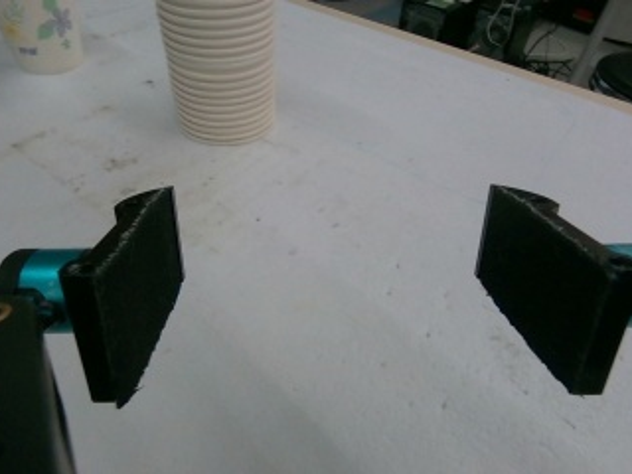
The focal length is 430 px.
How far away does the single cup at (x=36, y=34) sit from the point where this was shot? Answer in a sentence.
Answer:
Its depth is about 32.8 cm.
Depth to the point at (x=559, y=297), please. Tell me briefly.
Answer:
Depth: 8.7 cm.
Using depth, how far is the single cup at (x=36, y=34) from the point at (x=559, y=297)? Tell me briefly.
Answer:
Estimated: 40.2 cm.
